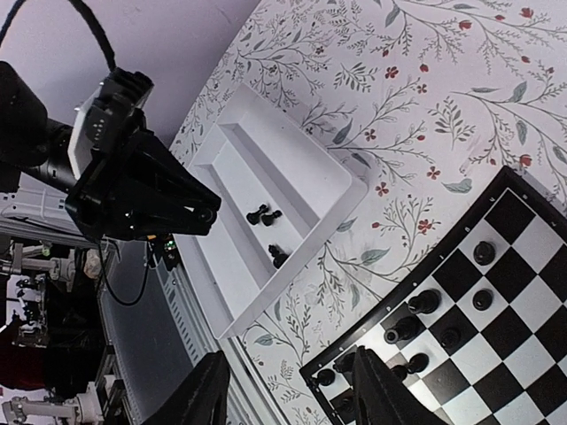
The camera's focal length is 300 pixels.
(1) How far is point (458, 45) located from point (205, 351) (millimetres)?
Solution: 521
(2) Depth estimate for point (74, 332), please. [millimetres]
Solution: 2664
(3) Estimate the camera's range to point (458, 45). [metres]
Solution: 0.248
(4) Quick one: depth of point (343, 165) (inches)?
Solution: 11.9
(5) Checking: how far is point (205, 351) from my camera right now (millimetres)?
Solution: 421
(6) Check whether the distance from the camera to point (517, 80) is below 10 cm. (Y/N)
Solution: N
